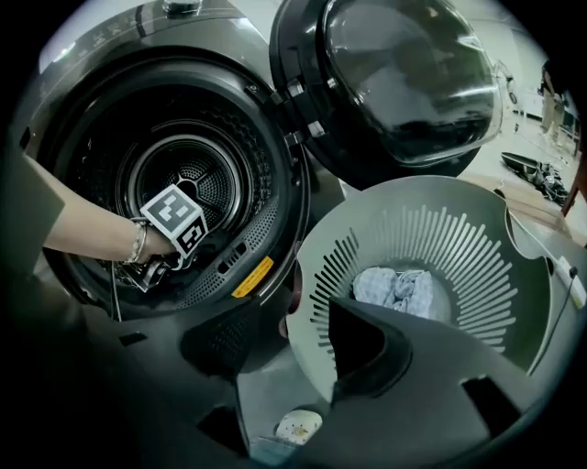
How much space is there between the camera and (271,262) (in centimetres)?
27.0

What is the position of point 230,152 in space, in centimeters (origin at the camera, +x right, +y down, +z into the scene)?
(-27.4, -34.9, 52.6)

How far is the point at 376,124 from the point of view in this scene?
127 mm

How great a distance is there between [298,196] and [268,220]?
0.250 feet

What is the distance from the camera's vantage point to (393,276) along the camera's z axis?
325 millimetres

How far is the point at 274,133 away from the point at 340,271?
31.4 cm

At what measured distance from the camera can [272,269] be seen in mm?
278

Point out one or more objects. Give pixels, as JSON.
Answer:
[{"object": "white cord", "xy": [535, 238]}]

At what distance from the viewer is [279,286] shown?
27.2cm

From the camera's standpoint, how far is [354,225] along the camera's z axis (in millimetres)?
271

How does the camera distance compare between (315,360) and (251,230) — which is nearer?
(315,360)

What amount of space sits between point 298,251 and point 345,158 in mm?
167

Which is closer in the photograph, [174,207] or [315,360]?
[315,360]

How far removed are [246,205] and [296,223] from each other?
1.456 ft

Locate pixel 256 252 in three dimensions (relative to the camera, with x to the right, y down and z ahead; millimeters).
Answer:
(-70, 38, 255)

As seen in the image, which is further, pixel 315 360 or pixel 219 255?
pixel 219 255

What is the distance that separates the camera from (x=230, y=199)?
612 millimetres

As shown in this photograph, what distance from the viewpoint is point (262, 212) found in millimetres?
281
